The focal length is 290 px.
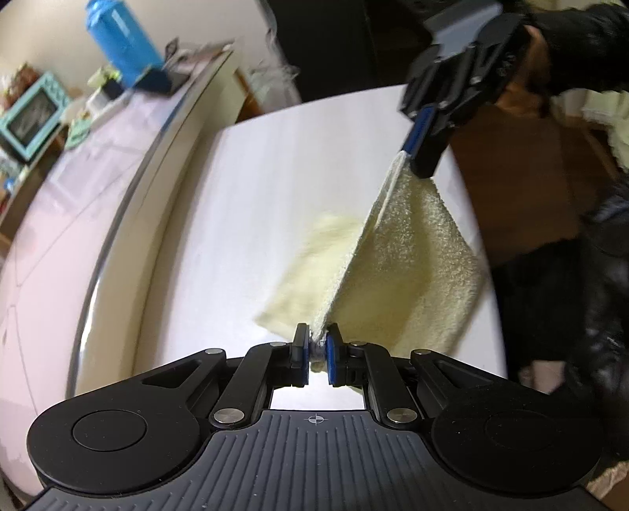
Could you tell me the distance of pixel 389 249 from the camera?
0.178m

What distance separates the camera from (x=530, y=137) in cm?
108.6

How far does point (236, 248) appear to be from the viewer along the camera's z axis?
33.7 cm

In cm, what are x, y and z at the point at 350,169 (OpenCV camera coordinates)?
(4.1, -10.7, 34.4)

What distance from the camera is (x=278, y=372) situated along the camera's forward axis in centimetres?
9.8

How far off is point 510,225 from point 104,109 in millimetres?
1394

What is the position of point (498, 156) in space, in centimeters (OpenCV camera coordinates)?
(81.9, -45.6, 108.4)

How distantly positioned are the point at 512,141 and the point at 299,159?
1.277 metres

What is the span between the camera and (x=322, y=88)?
0.839 meters

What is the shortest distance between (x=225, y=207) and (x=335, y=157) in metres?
0.158

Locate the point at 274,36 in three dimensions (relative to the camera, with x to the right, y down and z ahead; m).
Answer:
(-0.124, -0.653, 0.682)

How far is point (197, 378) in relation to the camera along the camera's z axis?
0.076m

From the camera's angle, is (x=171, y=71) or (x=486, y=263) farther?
(x=171, y=71)

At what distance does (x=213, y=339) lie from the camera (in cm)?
28.8

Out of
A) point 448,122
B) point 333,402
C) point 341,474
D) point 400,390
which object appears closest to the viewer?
point 341,474

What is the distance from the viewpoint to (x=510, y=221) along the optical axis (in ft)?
3.066

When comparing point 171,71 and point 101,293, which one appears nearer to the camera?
point 101,293

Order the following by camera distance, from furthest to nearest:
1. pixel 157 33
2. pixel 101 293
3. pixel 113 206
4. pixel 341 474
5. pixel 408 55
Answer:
pixel 408 55
pixel 157 33
pixel 113 206
pixel 101 293
pixel 341 474

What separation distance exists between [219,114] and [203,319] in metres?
0.451

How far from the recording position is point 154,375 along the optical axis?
7.4 centimetres

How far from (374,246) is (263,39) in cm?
92.1

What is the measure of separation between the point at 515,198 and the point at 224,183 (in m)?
1.101

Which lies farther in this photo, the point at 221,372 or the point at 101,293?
the point at 101,293
